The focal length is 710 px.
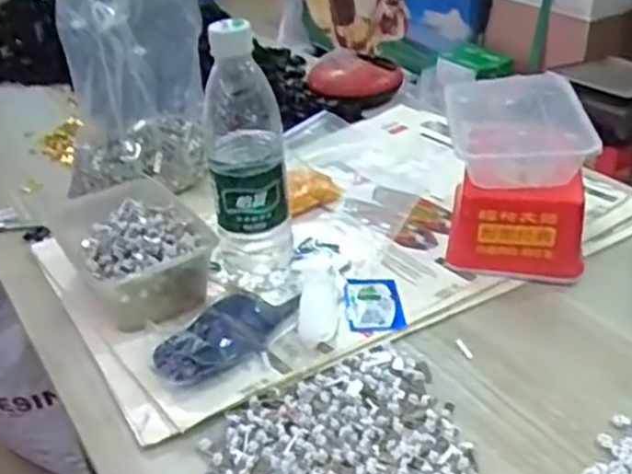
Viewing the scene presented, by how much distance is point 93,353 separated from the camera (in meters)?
0.556

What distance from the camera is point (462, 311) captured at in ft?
1.983

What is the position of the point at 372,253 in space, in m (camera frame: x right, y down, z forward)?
(0.051, 0.016, 0.669)

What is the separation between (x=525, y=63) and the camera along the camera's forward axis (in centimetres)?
212.7

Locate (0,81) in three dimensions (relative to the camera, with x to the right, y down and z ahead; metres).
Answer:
(-0.461, -0.228, 1.020)

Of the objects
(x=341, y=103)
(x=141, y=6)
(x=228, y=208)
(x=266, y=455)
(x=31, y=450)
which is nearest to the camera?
(x=266, y=455)

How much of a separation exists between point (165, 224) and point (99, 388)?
0.508 ft

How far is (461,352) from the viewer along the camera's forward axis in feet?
1.852

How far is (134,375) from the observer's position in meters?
0.528

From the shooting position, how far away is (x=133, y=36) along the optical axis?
66.8 centimetres

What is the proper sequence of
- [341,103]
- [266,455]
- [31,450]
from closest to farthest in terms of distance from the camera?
[266,455] < [341,103] < [31,450]

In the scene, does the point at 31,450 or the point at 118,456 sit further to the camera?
the point at 31,450

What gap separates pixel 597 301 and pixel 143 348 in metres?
0.378

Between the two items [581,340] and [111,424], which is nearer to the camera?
[111,424]

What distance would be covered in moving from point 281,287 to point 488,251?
0.585 ft

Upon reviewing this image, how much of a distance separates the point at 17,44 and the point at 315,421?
83.2 centimetres

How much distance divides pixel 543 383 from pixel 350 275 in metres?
0.186

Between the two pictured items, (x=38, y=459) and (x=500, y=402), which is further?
(x=38, y=459)

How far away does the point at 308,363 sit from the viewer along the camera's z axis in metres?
0.548

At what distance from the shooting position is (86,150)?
0.711 meters

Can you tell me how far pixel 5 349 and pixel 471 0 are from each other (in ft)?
5.673

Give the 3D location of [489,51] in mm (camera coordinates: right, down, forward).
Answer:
(512, -549, 2220)

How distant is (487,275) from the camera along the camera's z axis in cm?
63.3
